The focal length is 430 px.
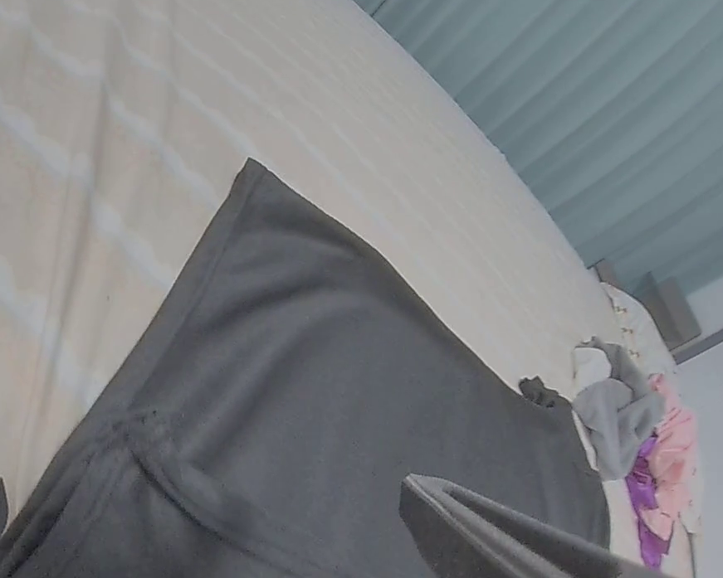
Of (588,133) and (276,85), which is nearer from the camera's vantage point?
(276,85)

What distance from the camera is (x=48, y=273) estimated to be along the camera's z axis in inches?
6.21

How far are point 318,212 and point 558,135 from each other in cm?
154.8

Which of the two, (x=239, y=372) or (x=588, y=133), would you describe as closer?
(x=239, y=372)

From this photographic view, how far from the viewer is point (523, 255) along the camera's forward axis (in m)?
0.828

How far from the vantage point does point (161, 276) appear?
0.689 ft

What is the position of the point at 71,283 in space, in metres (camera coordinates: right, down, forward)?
(-0.130, -0.002, 0.166)

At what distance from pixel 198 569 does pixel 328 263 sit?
0.214m

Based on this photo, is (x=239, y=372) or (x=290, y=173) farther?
(x=290, y=173)

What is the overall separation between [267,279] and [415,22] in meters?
1.511

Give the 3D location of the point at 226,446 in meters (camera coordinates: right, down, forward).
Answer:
(-0.058, 0.073, 0.184)

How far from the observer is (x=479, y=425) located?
14.85 inches

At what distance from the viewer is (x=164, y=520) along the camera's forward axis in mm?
144

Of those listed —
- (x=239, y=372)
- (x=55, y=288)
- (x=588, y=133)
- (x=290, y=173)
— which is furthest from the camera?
(x=588, y=133)

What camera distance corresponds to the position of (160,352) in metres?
0.184

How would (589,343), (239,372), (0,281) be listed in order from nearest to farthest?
(0,281) < (239,372) < (589,343)

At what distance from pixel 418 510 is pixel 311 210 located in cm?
25.3

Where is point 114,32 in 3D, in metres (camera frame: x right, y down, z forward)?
(-0.183, -0.212, 0.274)

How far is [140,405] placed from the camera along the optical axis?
0.535ft

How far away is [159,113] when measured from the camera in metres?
0.268

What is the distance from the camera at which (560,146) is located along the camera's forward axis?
5.212 feet

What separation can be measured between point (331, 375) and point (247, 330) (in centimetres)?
6.4

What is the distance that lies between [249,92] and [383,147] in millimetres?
218
